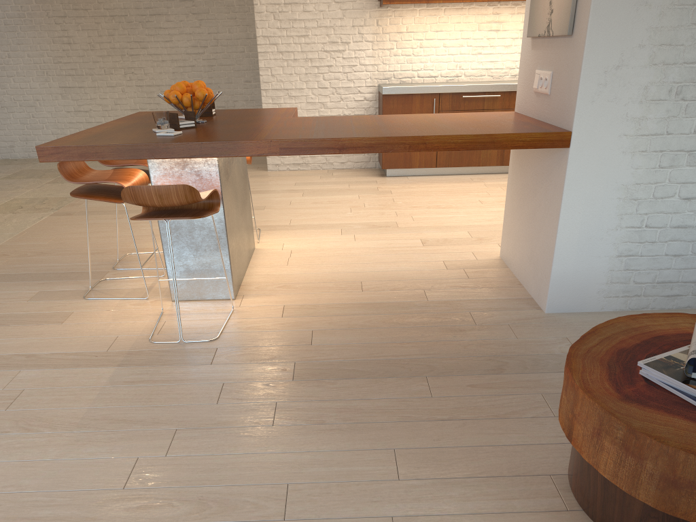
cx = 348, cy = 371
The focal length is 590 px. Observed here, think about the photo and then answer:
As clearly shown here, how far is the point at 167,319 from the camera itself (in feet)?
10.6

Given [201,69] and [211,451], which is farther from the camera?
[201,69]

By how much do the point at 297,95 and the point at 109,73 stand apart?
119 inches

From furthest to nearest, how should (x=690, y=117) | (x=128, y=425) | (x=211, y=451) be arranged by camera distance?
(x=690, y=117) → (x=128, y=425) → (x=211, y=451)

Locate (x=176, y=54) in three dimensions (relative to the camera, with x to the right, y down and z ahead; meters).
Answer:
(-2.28, -4.20, 7.86)

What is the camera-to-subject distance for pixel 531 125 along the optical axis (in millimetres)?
3003

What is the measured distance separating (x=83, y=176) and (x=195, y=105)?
770 mm

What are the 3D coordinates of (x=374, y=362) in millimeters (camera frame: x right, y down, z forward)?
(121, -41, 2751)

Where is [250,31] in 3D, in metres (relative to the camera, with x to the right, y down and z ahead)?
(-1.28, -4.45, 7.76)

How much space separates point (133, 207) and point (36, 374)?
3334 mm

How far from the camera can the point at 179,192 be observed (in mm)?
2662

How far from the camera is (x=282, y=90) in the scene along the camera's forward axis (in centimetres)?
669

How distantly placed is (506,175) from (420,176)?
3.13 feet

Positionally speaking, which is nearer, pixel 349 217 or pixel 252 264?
pixel 252 264

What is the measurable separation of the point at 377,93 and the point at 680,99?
4606 millimetres

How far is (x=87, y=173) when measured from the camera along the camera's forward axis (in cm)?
347

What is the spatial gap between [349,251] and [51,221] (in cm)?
283

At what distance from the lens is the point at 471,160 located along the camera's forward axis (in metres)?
6.52

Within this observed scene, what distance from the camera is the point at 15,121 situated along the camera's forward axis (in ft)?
26.9

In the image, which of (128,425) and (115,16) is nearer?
(128,425)

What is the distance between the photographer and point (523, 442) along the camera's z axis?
2177mm

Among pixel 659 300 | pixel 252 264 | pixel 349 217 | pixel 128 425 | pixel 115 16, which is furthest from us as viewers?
pixel 115 16

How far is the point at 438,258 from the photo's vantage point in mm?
4064
